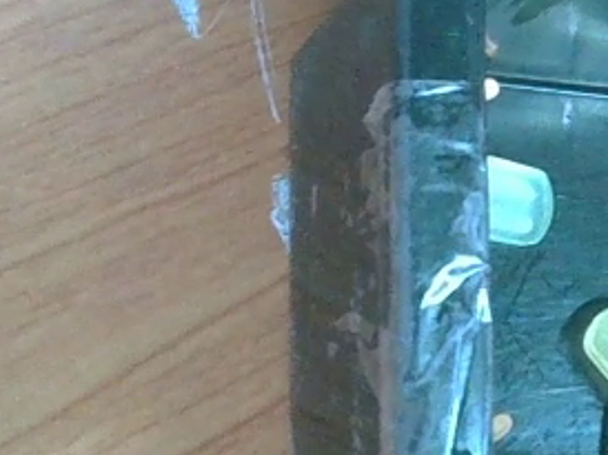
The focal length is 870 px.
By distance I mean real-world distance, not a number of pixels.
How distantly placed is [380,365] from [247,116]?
7.9 centimetres

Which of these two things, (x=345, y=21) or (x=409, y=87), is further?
(x=345, y=21)

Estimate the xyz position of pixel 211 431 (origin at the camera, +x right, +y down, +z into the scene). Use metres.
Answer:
(-0.015, 0.035, 0.150)

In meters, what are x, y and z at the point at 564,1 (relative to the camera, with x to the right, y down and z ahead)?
(0.042, -0.036, 0.137)

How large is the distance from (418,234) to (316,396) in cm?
4.1

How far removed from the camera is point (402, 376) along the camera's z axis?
0.09 meters

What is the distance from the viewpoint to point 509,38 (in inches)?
5.98

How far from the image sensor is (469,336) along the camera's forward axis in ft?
0.29

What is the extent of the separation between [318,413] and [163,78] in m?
0.07

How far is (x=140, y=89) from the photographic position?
152 millimetres

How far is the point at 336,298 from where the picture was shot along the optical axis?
4.24 inches

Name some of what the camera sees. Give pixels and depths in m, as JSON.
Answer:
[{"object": "black tray", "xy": [384, 183], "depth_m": 0.088}]

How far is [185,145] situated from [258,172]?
0.043ft

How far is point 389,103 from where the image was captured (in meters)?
0.09

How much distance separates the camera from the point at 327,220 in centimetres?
11.5

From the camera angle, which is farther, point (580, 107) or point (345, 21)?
point (580, 107)

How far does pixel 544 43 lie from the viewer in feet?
0.51
